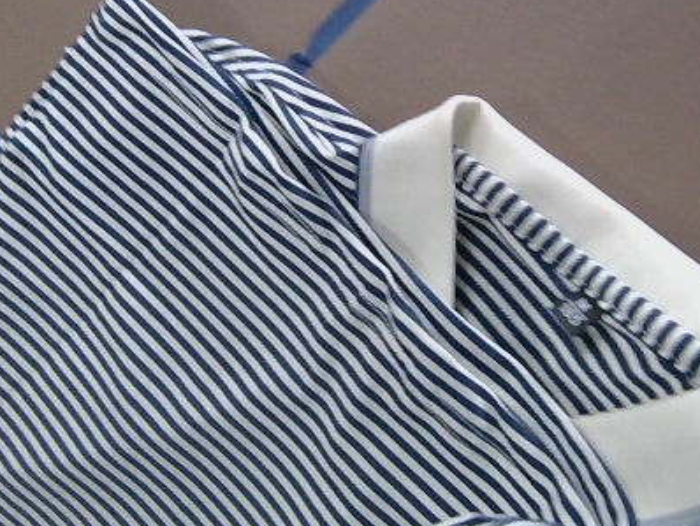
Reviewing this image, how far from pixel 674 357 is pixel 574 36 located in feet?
0.396

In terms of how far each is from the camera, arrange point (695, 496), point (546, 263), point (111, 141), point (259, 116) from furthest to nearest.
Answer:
point (111, 141) > point (259, 116) > point (546, 263) > point (695, 496)

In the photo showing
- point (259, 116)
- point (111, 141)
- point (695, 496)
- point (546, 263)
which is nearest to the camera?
point (695, 496)

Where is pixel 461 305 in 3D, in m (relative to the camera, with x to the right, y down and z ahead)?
(0.040, 0.015, 0.292)

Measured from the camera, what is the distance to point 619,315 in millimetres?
271

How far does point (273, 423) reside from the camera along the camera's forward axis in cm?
31.7

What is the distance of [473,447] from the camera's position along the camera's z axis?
287 millimetres

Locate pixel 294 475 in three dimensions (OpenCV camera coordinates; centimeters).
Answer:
(-2.1, 8.0, 31.4)

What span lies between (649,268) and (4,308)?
27.1 centimetres

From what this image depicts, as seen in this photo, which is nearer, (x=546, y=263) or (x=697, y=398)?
(x=697, y=398)

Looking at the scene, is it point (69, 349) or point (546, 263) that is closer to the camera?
point (546, 263)

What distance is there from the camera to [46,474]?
0.354m

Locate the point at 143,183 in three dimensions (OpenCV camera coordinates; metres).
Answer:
(-0.085, -0.033, 0.343)

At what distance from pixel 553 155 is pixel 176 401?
175 mm

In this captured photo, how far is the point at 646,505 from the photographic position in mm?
265

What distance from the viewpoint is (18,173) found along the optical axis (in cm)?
36.7

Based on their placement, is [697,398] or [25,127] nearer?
[697,398]

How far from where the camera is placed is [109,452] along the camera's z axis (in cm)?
34.2

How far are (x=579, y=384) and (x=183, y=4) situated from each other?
0.743ft

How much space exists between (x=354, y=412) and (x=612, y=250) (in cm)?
11.1

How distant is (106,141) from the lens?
35.0 centimetres

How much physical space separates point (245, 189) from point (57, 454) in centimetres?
13.8

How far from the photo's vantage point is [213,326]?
328 millimetres
